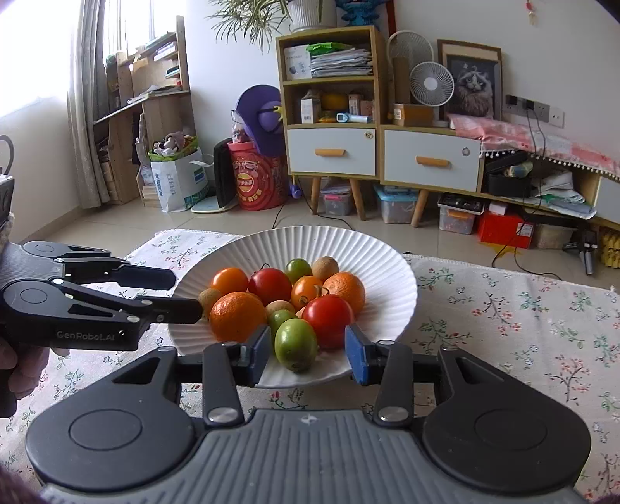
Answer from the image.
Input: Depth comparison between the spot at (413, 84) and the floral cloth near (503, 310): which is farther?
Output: the spot at (413, 84)
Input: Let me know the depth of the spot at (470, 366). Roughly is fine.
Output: 73 millimetres
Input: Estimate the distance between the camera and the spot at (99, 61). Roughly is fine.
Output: 1334 millimetres
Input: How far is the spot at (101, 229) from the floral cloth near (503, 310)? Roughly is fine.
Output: 1878 millimetres
